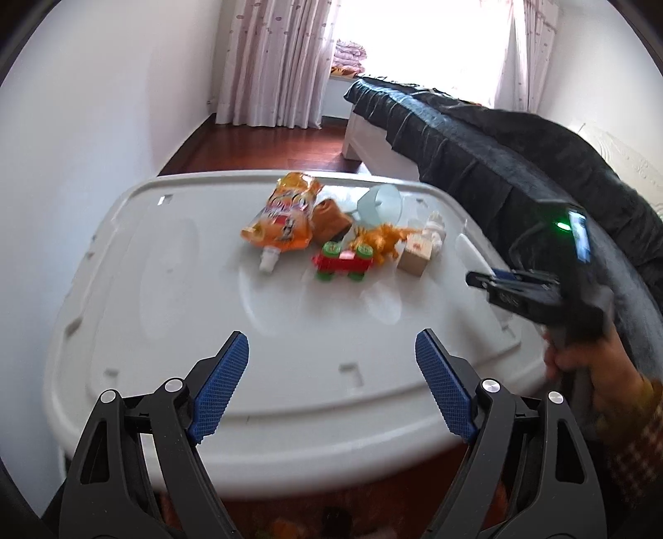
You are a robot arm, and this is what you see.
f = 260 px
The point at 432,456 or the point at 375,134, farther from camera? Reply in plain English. As for the point at 432,456 and the point at 375,134, the farther away is the point at 375,134.
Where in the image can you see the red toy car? 342,261
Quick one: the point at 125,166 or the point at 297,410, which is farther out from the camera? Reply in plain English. In this photo, of the point at 297,410 and the point at 125,166, the more distant one is the point at 125,166.
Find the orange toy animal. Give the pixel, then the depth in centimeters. 381,239, 31 centimeters
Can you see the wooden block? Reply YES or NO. YES.
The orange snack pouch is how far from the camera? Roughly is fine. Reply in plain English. In this image, the depth of the orange snack pouch is roughly 30 centimeters.
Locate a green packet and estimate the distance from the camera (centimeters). I can't see the green packet here.
